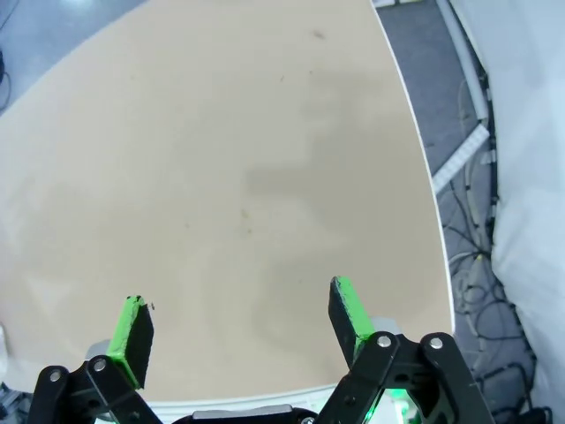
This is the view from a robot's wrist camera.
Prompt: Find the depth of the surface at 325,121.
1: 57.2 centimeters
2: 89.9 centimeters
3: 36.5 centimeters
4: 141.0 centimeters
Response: 3: 36.5 centimeters

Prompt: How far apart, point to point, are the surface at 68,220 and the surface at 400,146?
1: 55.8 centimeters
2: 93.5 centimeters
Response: 1: 55.8 centimeters

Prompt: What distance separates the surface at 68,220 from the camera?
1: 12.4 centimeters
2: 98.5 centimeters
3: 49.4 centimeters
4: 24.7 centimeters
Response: 3: 49.4 centimeters

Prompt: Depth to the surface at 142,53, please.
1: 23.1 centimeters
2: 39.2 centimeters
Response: 2: 39.2 centimeters

